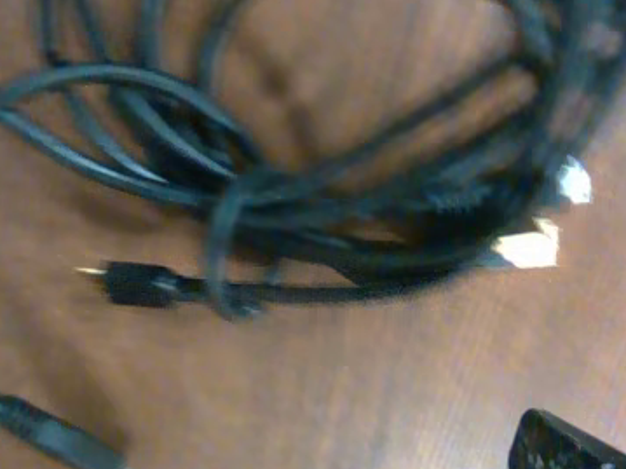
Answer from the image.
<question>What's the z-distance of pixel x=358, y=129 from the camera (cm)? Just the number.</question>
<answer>17.4</answer>
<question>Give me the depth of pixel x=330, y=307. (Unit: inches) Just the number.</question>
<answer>7.2</answer>
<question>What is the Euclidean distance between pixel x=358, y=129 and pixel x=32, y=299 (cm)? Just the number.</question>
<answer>12.3</answer>
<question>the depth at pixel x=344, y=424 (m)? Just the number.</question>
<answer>0.189</answer>
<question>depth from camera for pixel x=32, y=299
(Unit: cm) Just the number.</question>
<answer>18.5</answer>
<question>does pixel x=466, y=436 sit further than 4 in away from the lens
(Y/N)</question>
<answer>Y</answer>
